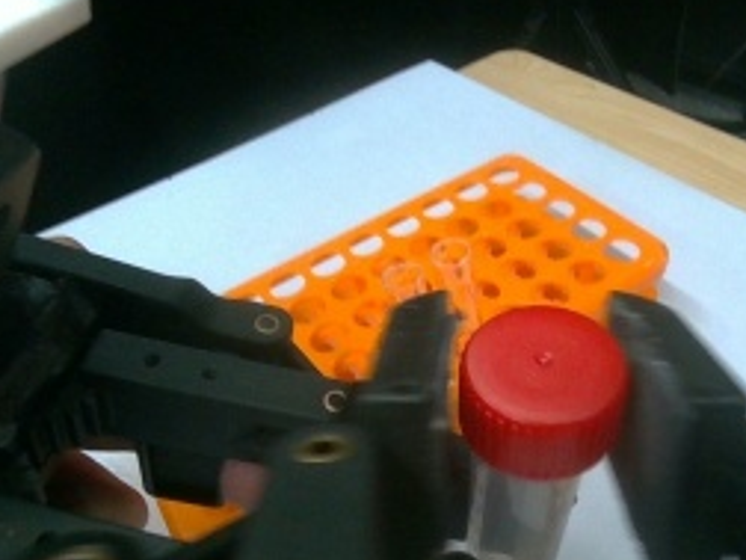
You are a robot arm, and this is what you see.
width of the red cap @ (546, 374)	2 centimetres
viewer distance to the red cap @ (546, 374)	8 centimetres
